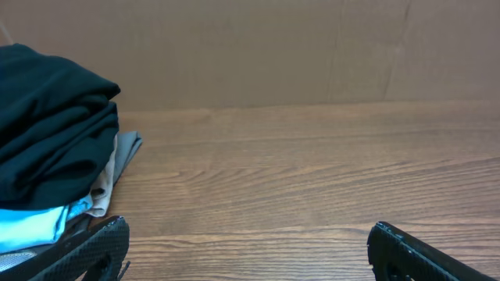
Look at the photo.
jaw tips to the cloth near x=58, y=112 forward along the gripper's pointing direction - 21.4 centimetres
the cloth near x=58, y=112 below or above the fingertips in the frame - above
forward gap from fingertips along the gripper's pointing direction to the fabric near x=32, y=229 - 11.4 centimetres
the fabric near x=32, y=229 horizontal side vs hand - left
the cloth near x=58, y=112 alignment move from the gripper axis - 23.1 centimetres left, then 2.8 centimetres down
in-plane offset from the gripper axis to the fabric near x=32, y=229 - 21.7 centimetres left, then 11.5 centimetres down
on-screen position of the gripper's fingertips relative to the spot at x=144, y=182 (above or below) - below
